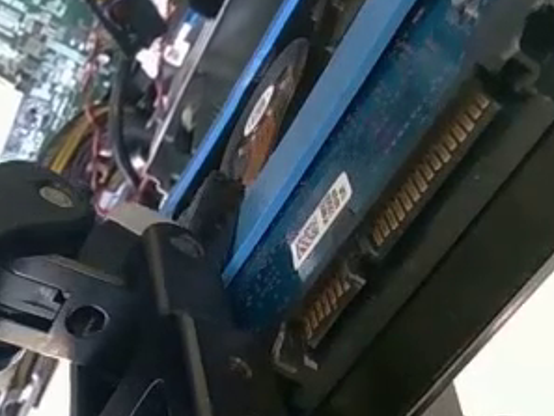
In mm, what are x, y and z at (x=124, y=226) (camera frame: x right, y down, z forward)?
(-25, 3, 118)

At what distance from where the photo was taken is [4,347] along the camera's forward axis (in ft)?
0.34

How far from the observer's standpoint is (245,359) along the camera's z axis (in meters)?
0.09

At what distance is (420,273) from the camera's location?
99 mm

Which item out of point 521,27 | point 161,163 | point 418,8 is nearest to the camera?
point 521,27

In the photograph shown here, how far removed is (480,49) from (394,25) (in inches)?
1.02

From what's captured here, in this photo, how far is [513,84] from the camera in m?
0.09

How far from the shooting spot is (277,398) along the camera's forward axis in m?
0.09

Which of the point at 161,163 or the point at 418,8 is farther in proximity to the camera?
the point at 161,163

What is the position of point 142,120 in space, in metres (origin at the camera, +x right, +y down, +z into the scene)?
(-0.059, -0.038, 0.325)

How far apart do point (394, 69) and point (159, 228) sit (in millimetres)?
44

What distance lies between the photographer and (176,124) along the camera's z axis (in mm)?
238

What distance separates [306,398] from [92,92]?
11.52 inches

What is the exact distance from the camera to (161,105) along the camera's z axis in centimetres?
31.4

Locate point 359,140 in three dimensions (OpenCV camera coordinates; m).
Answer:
(0.013, -0.010, 0.117)

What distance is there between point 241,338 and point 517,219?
3.9 cm

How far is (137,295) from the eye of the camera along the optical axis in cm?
10.6

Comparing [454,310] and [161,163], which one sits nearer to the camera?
[454,310]

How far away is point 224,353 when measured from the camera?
0.302ft

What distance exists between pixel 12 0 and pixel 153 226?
27.3 centimetres

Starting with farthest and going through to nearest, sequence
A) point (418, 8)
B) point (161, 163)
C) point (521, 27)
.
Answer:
point (161, 163) → point (418, 8) → point (521, 27)
